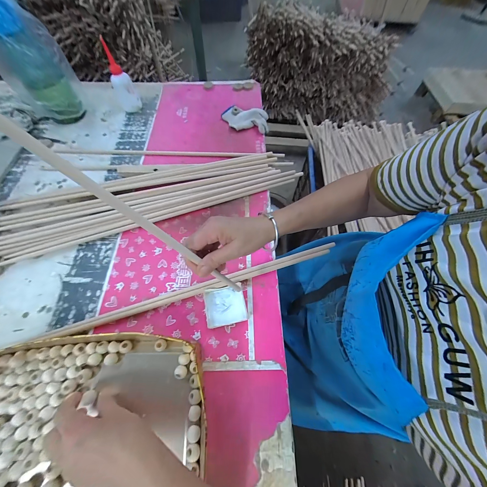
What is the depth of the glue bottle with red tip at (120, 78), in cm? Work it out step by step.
Opposite edges: (99, 35), (138, 111)
Physical size ≈ 26.3 cm
Size in the image = √((138 − 99)² + (111 − 35)²) = 85 px
Focal length ≈ 210 px
Depth = focal length × physical size / size in the image = 210 × 26.3 / 85 = 65.0 cm
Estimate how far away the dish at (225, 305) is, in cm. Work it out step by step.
Opposite edges: (204, 310), (245, 304)
Physical size ≈ 8.0 cm
Size in the image = √((245 − 204)² + (310 − 304)²) = 41 px
Depth = focal length × physical size / size in the image = 210 × 8.0 / 41 = 41.0 cm
